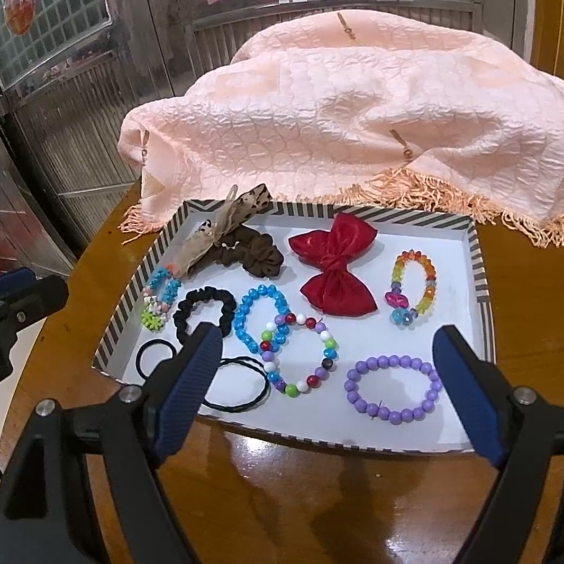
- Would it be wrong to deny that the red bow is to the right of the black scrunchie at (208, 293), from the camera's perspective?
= yes
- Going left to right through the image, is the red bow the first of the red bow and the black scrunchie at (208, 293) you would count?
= no
